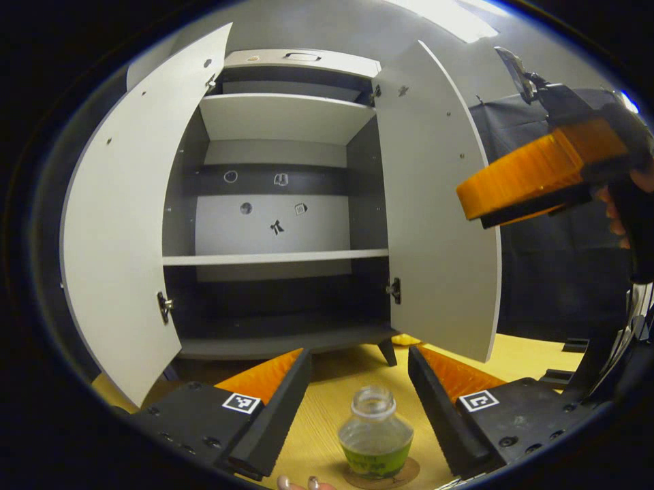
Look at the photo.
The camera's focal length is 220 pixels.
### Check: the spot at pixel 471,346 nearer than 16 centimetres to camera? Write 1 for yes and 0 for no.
0

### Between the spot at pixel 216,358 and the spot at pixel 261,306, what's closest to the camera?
spot at pixel 216,358

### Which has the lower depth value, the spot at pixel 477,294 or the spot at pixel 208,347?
spot at pixel 477,294

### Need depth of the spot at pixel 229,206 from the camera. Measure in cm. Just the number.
62.3

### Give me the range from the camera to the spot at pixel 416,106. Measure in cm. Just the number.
32.3

